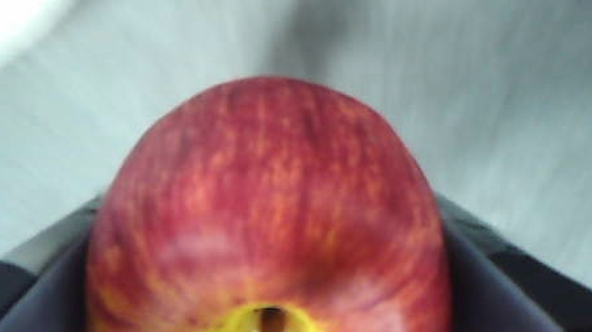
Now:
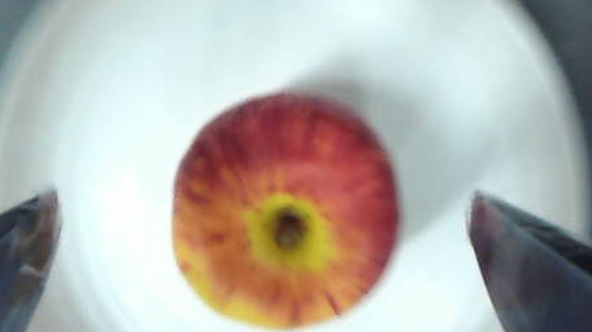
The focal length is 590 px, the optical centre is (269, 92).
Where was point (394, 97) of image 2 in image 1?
out of view
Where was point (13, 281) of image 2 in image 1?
on the gripper
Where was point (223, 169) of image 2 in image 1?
moved
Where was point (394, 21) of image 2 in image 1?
out of view
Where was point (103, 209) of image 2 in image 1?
out of view
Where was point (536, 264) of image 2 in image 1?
on the gripper
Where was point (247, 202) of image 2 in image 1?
moved
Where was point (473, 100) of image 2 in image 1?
out of view
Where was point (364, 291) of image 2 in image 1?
out of view
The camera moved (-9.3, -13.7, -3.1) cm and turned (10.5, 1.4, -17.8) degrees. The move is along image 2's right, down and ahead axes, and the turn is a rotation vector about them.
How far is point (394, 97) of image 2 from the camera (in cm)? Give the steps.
In image 1: out of view, so can't triangulate
Depth by eye ≈ 21.5 cm
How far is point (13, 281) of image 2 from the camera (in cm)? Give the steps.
In image 1: it moves with the camera, so can't triangulate
Depth by eye ≈ 10.9 cm
